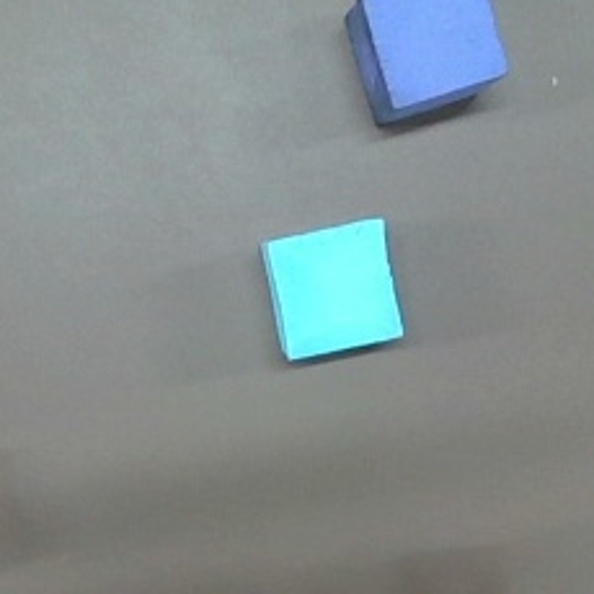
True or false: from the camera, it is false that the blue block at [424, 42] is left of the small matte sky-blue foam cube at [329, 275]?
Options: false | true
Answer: true
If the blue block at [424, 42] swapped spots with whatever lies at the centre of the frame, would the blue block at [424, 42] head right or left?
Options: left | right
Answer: left
